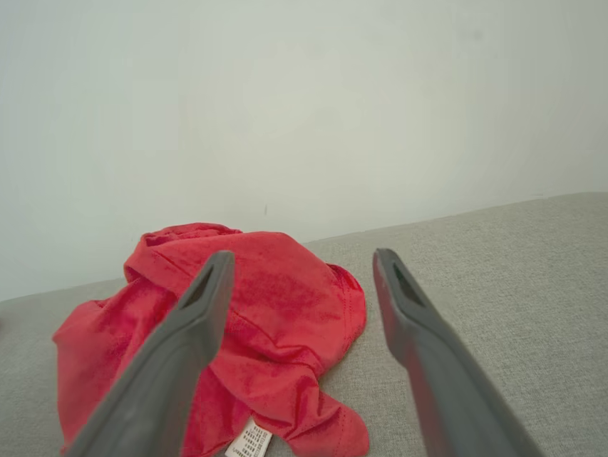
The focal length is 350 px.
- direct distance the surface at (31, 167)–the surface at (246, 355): 67 cm
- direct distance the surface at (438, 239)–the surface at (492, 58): 33 cm
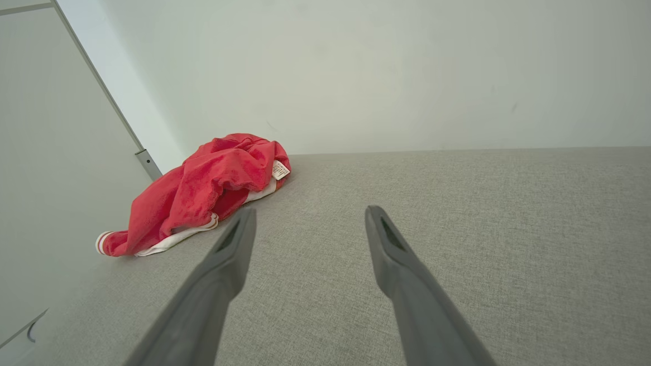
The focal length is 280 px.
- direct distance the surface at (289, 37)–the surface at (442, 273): 63 cm
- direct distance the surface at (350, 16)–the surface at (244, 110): 42 cm
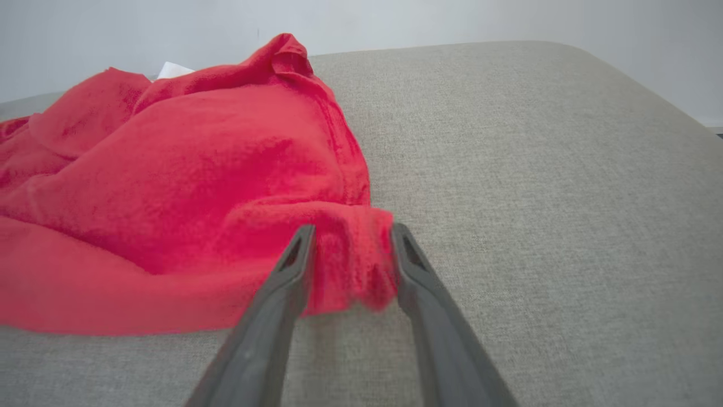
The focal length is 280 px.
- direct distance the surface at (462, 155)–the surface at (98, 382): 24 cm
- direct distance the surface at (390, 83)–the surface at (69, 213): 26 cm
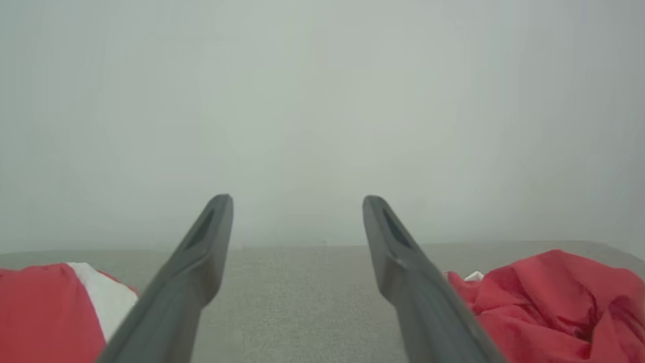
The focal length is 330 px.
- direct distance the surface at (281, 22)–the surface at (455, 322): 53 cm
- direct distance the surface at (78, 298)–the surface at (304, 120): 42 cm
